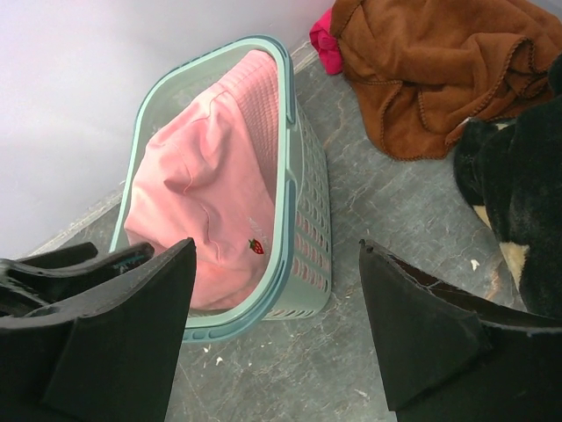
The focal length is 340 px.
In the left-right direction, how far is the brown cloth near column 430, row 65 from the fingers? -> 0.167 m right
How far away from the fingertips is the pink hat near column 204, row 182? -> approx. 0.162 m
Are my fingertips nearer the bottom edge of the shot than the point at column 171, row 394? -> no
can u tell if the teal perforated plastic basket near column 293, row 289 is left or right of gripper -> right
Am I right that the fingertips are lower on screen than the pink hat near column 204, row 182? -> yes
